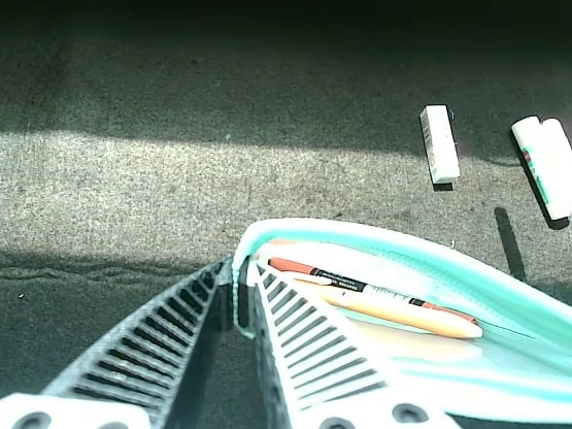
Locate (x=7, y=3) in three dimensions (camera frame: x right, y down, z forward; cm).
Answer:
(-21.4, -16.2, 35.8)

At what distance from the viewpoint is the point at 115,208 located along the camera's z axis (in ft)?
1.06

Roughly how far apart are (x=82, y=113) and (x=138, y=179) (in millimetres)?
67

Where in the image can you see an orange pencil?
[403, 311]

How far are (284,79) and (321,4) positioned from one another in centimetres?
7.3

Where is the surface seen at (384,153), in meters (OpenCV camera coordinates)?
(0.073, -0.045, 0.342)

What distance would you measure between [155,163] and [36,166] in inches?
3.22

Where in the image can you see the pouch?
(434, 369)

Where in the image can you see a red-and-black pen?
[326, 278]

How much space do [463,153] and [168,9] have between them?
251 mm

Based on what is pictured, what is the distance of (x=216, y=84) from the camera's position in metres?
0.35

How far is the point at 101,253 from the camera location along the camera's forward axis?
31.2cm

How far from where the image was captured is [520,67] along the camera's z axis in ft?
1.20

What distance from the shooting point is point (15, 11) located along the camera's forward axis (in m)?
0.36

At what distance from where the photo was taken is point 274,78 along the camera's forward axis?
35.4 cm

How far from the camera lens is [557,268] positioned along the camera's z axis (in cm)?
32.4

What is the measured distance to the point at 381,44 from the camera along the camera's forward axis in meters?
0.37

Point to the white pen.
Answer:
(558, 167)
